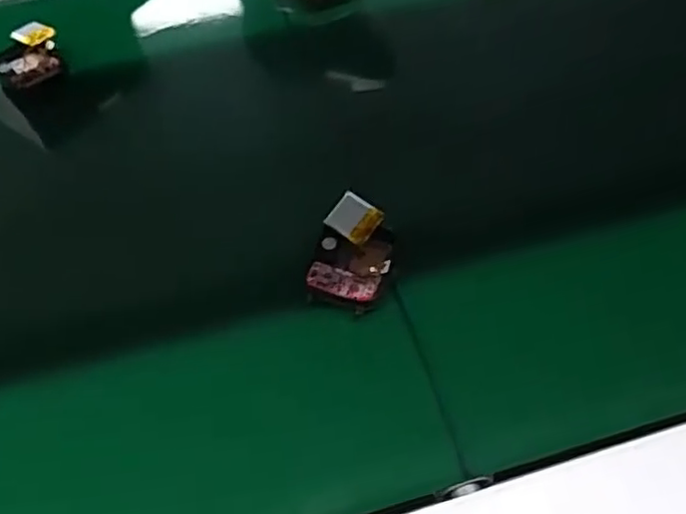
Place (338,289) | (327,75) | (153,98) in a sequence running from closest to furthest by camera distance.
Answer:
(338,289) → (153,98) → (327,75)

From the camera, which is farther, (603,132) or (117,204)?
(603,132)

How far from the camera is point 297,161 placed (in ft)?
2.758

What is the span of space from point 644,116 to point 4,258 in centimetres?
90.1

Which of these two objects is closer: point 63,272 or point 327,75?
point 63,272

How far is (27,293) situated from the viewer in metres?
0.566

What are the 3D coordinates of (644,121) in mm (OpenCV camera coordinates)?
(469, -212, 986)

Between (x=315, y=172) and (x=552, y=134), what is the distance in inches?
17.14

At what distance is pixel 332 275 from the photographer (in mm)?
282

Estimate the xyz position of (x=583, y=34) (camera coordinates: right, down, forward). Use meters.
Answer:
(0.375, -0.347, 0.987)

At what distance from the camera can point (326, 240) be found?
11.49 inches

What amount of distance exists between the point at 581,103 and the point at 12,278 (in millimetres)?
887

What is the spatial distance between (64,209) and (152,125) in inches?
4.47

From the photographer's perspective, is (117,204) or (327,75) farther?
(327,75)

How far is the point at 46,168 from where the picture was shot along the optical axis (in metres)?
0.574

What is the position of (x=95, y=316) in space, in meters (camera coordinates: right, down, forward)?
(-0.229, 0.055, 0.593)

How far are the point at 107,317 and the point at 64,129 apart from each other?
17.5 cm

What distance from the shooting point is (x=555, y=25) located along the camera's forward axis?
3.269 feet

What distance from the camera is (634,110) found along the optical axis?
0.990m

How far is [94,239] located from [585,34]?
0.795m

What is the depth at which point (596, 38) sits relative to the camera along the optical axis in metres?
0.977

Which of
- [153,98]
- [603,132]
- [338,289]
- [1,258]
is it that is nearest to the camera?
[338,289]

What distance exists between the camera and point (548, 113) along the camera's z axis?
3.366 ft
